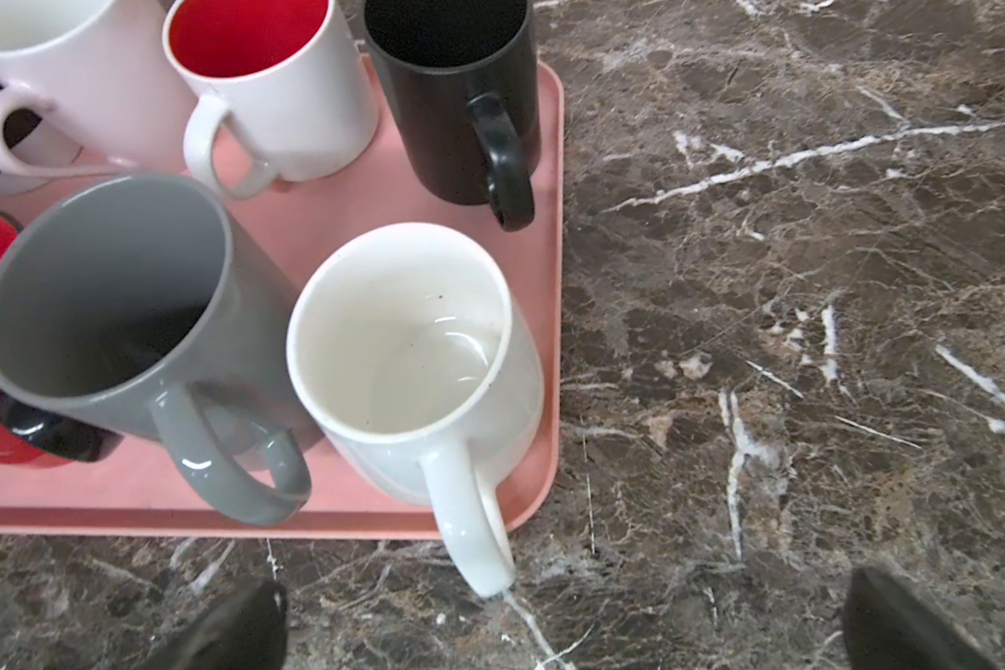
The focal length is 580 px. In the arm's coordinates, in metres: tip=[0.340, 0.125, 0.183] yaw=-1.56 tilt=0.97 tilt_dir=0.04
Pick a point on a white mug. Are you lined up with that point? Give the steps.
White mug: at (409, 352)
Going straight down, the gripper lands at: (579, 614)
Gap right in the picture ≈ -0.086 m
Gap up in the picture ≈ 0.108 m
Picture right, in the arm's axes = (cos(yaw), sin(yaw)) = (cos(-1.56), sin(-1.56)) = (0.011, -1.000)
Picture up, in the arm's axes = (-sin(yaw), cos(yaw)) = (1.000, 0.011)
Move = gap right × picture right + gap up × picture up = -0.086 × (0.011, -1.000) + 0.108 × (1.000, 0.011) = (0.107, 0.087) m
New position = tip + move = (0.340, 0.125) + (0.107, 0.087) = (0.447, 0.212) m
Distance to move = √(0.107² + 0.087²) = 0.138 m
Lined up (within 0.02 m)? 0.138 ≥ 0.02, so no
